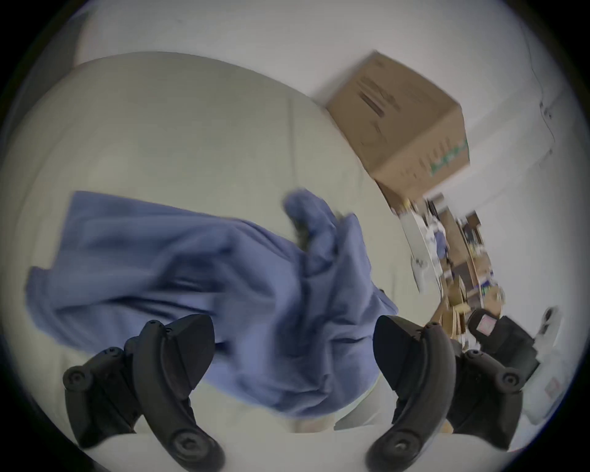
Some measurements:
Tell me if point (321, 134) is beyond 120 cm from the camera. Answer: No
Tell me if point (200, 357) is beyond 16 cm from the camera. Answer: No
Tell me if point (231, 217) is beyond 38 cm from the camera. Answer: No
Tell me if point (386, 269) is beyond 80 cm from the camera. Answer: No
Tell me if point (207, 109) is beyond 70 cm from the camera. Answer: No
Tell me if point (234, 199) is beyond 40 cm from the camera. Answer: No
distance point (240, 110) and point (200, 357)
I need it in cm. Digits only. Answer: 46.8
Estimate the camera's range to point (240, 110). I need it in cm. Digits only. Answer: 34.1
